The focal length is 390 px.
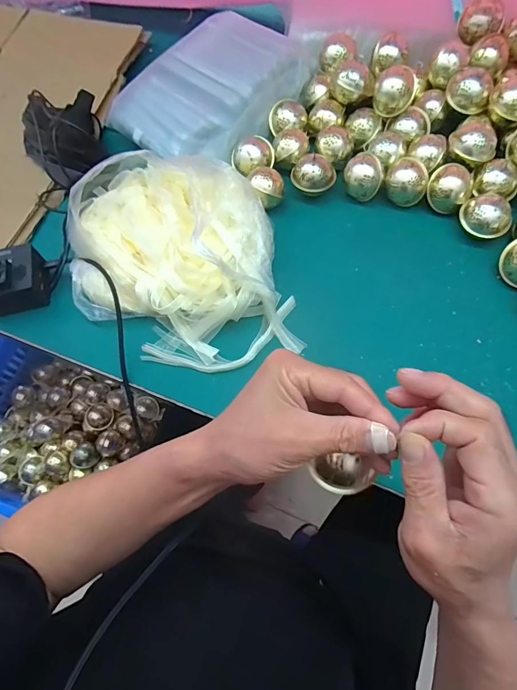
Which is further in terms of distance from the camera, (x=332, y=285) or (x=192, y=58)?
(x=192, y=58)

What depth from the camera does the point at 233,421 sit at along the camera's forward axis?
0.271 meters

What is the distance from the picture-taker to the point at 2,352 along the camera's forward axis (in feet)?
3.165

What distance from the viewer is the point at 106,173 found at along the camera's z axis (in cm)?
52.4

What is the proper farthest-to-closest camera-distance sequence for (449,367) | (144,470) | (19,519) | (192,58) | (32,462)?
1. (32,462)
2. (192,58)
3. (449,367)
4. (19,519)
5. (144,470)

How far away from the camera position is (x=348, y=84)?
0.602 meters

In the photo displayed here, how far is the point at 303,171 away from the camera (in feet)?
1.844

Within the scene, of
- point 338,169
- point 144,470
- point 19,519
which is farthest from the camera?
point 338,169

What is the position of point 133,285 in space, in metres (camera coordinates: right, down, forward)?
(-0.157, -0.074, 0.496)

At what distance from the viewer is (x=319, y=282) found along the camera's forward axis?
0.537 metres

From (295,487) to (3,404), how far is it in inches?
32.75

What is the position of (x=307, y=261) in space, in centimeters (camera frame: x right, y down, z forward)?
(6.9, -11.6, 55.1)

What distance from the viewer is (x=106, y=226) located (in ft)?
1.693

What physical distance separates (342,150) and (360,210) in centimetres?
9.5

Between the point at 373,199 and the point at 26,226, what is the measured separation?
0.525m

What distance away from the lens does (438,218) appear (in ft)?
1.842

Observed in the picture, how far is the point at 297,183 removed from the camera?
58.2 cm

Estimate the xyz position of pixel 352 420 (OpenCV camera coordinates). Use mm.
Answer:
(61, 49, 256)

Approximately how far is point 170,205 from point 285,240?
163 millimetres

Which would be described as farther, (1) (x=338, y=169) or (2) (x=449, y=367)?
(1) (x=338, y=169)

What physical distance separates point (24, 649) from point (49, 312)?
0.414 metres

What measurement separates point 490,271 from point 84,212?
54.2 cm
